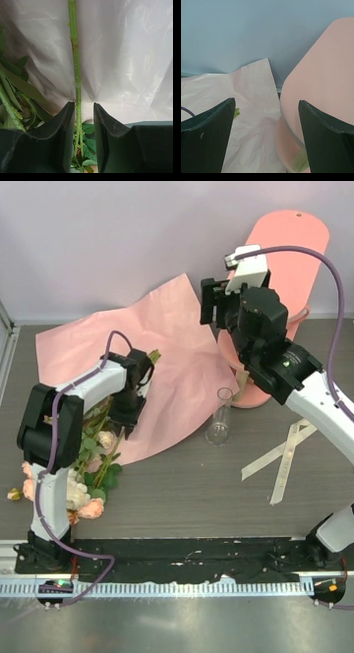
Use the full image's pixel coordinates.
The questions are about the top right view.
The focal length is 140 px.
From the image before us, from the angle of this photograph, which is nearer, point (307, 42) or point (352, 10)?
point (352, 10)

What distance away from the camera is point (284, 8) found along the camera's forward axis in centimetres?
40.8

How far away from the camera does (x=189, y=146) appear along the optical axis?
66 millimetres

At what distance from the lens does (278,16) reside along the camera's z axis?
1.414ft

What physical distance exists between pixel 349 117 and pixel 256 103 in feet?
1.456

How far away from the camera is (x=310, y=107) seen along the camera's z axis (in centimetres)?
11.8

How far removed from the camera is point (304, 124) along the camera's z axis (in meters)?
0.126

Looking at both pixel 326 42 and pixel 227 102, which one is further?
pixel 326 42

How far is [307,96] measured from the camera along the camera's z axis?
8.36 inches

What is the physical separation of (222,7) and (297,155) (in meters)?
0.463

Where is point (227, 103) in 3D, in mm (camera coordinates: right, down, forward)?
(-36, 15, 129)

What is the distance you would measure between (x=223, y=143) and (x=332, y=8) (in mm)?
432

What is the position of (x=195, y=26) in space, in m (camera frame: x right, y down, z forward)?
(-0.266, -0.220, 0.519)

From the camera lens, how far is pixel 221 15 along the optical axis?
1.519 ft

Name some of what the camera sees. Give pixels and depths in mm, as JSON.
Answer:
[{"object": "pink rounded shelf", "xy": [340, 72], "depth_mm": 245}]

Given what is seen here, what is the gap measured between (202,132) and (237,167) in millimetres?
431

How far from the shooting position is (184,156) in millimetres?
64

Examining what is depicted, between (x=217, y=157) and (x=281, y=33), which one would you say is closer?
(x=217, y=157)
